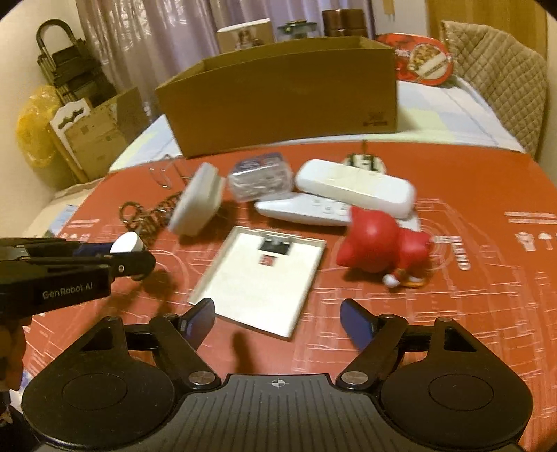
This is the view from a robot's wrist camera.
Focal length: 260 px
### Compare the depth of the point at x=330, y=118 and the point at x=166, y=240; which is closer to the camera?
1) the point at x=166, y=240
2) the point at x=330, y=118
1

### Please report the distance between the lens and the point at x=380, y=364.
1) 45mm
2) 63mm
2

### How far away does the point at x=210, y=88 sit from the point where this was shot?
1) 608mm
2) 426mm
3) 299mm
3

### Between the point at x=442, y=229 and the point at x=320, y=130, which is nearer the lens?
1) the point at x=442, y=229
2) the point at x=320, y=130
1

